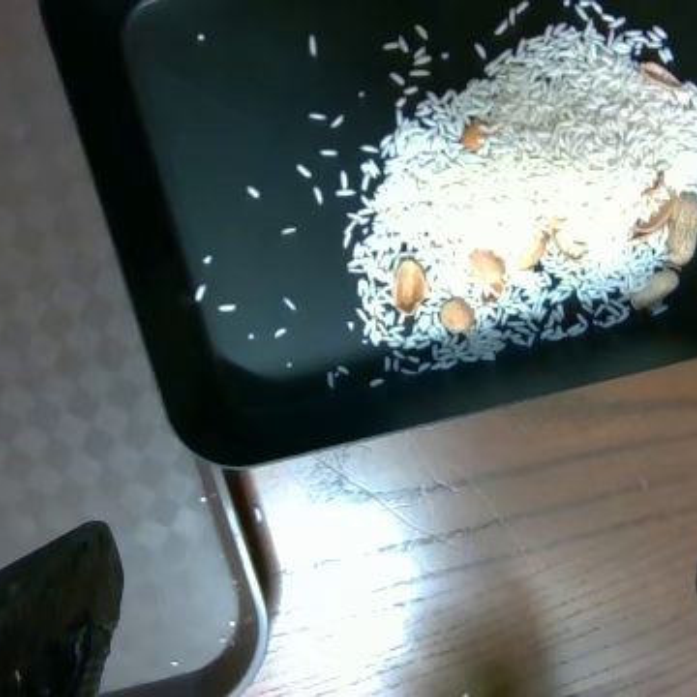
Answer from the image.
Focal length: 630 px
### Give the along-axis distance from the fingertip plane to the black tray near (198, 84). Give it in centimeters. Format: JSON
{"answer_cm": 18.8}

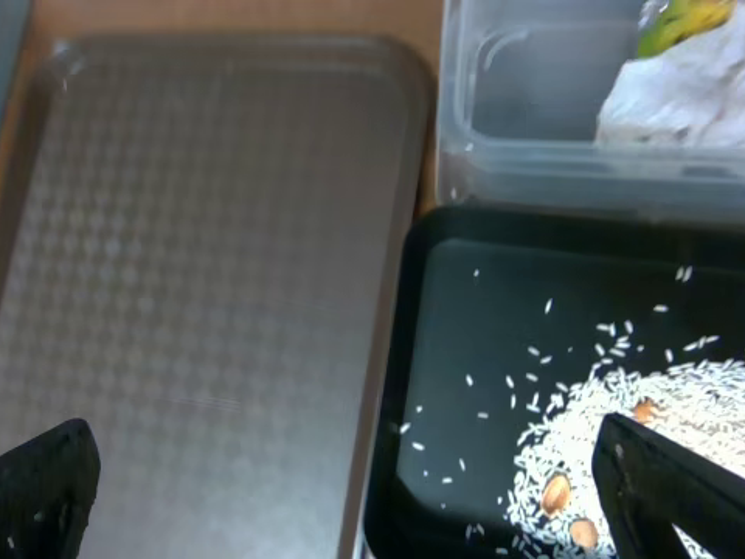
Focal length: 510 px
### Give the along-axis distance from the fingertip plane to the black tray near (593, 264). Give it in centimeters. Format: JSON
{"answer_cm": 18.4}

